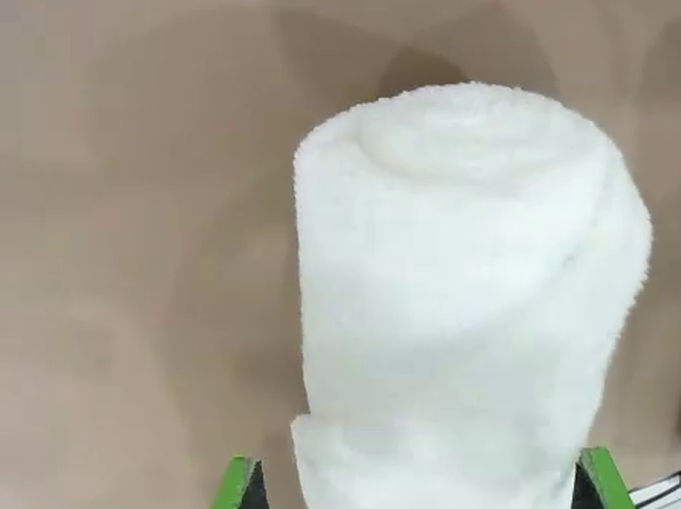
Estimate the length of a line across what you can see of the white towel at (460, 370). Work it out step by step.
Real size ≈ 7.1 cm
Edge pixels: (304, 369), (607, 372)
Size in pixels = √((607 - 304)² + (372 - 369)²) = 303 px
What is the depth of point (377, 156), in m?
0.10
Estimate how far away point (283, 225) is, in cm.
16.2
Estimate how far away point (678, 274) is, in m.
0.21
